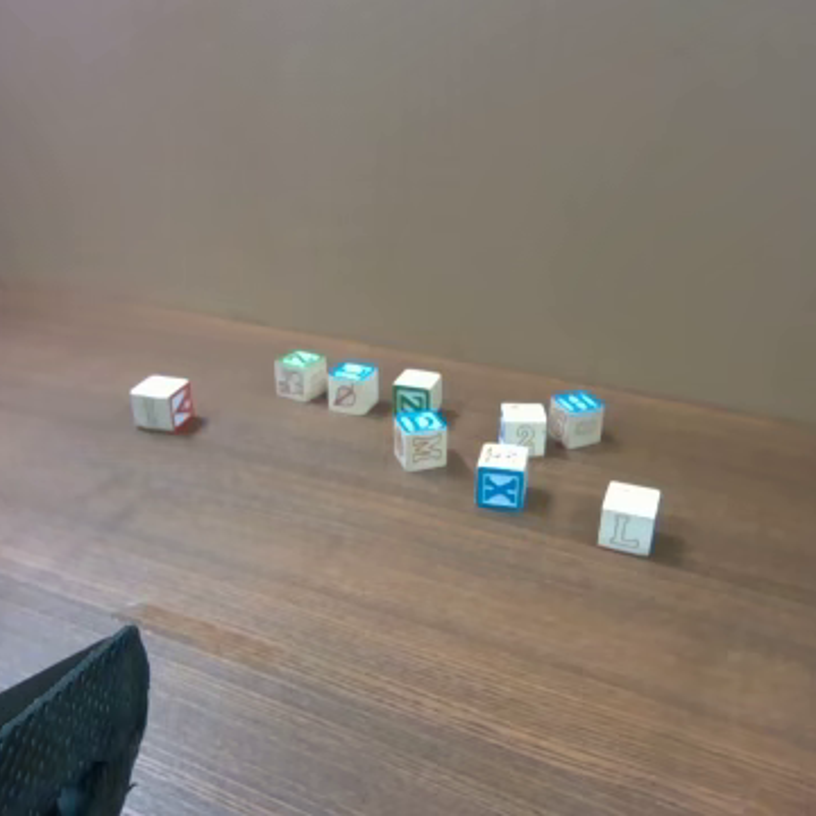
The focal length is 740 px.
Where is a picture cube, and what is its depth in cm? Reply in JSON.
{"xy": [629, 508], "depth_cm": 42.3}
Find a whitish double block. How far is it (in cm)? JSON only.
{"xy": [422, 429], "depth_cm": 49.2}
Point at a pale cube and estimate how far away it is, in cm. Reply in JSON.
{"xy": [522, 415], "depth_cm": 52.4}
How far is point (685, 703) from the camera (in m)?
0.330
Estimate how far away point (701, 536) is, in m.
0.449
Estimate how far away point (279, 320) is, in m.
0.738
